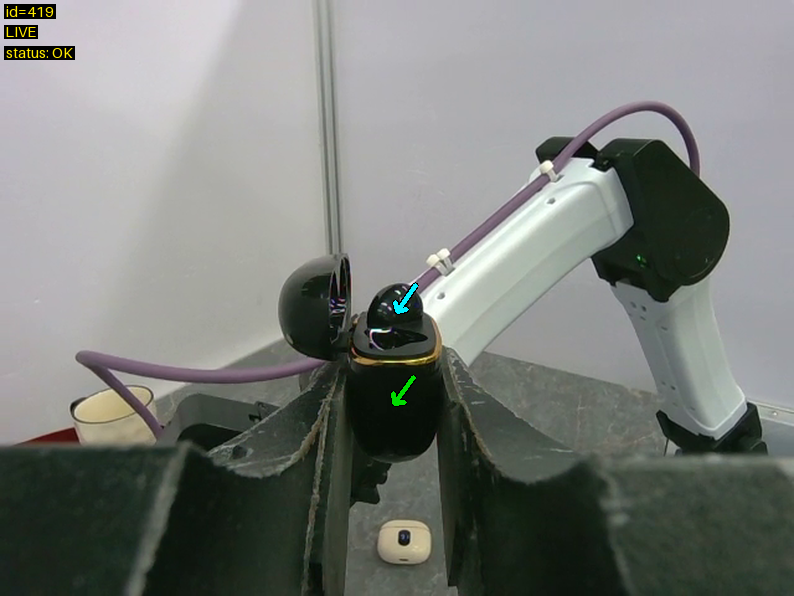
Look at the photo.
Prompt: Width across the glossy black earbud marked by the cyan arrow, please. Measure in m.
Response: 0.015

